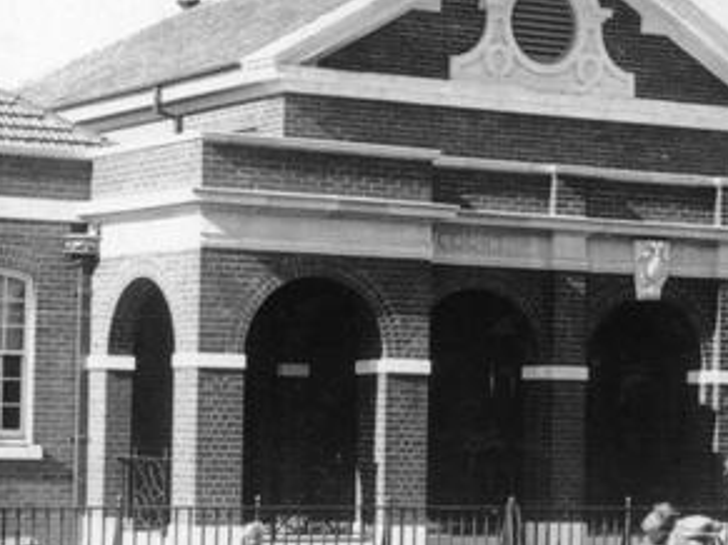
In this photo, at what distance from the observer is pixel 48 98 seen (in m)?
34.2

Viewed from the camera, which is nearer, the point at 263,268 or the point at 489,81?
the point at 263,268

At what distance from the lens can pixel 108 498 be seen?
80.9ft

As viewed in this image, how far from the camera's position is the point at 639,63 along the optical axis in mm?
28661

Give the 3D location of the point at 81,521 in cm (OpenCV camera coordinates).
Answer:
(-327, 288, 2445)

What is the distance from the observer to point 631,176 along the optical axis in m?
25.8

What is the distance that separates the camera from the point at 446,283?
24502mm

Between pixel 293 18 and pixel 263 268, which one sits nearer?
pixel 263 268

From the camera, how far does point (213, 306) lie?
22152 millimetres

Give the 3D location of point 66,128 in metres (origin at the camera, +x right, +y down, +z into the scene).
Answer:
(-3.78, -1.83, 26.86)

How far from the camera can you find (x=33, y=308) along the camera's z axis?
81.9 ft

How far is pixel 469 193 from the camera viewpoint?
2482 centimetres

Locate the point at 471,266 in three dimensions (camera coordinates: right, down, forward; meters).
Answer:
(1.25, -0.07, 24.63)

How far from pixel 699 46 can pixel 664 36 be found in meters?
0.54

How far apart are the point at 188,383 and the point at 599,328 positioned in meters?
6.91

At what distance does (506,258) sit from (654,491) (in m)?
4.42

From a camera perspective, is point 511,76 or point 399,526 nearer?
point 399,526

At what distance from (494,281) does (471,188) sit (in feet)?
3.66

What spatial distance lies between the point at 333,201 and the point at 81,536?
16.2ft

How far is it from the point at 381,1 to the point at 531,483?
6.38 m

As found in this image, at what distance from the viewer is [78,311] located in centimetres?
2513
